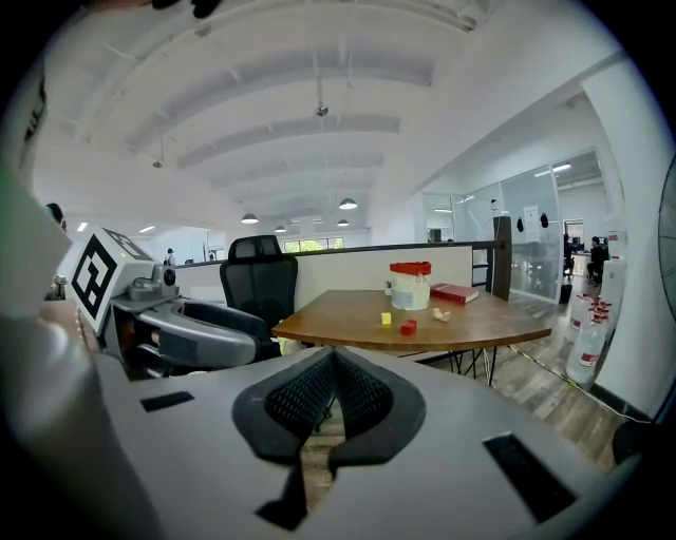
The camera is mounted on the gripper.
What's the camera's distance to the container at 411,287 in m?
0.62 meters.
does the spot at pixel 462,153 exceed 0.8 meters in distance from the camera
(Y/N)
Y.
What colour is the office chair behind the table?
The office chair is black.
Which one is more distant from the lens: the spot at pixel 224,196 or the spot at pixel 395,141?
The spot at pixel 224,196.
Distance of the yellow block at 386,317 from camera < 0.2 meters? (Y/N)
N.
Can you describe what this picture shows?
A wide-angle view from a gripper shows a bright office with a curved white ceiling, a wooden table with a few small items on it, an office chair, and glass-walled rooms to the right.
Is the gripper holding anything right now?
No, the gripper's jaws are empty and not touching anything.
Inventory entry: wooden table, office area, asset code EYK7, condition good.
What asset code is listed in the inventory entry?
The asset code listed is EYK7.
